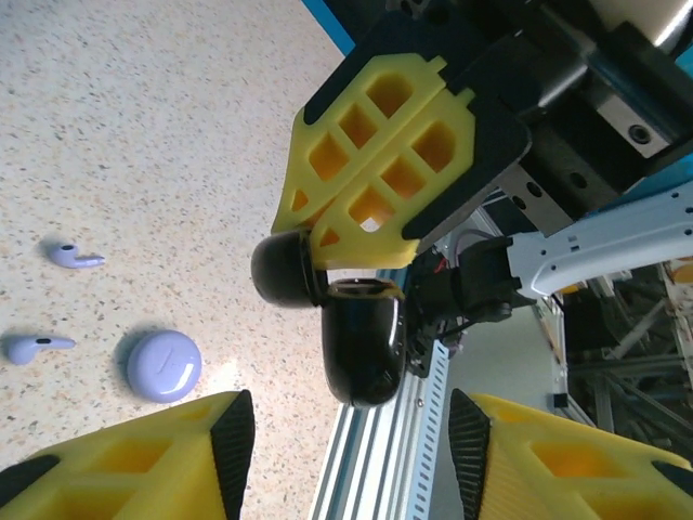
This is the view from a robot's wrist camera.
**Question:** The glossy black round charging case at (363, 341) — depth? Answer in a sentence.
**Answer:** The glossy black round charging case at (363, 341) sits about 0.097 m away.

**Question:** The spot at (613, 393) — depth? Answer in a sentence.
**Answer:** The spot at (613, 393) sits about 3.254 m away.

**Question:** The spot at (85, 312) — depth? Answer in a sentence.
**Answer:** The spot at (85, 312) sits about 0.272 m away.

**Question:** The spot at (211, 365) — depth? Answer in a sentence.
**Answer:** The spot at (211, 365) sits about 0.327 m away.

